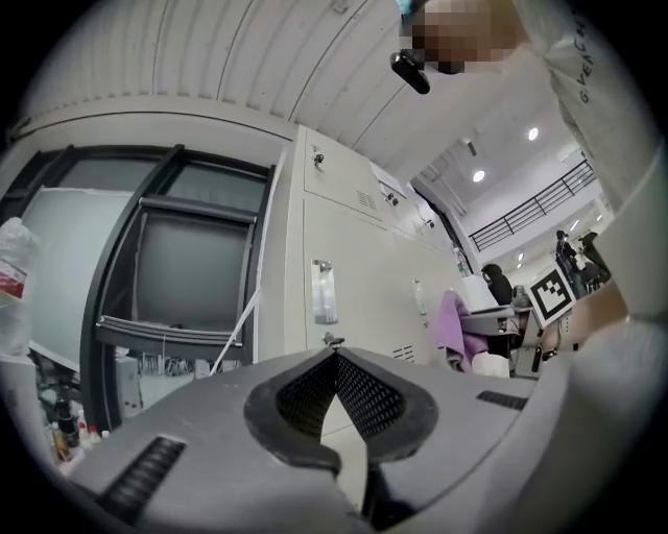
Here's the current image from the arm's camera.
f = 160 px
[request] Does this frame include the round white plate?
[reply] no
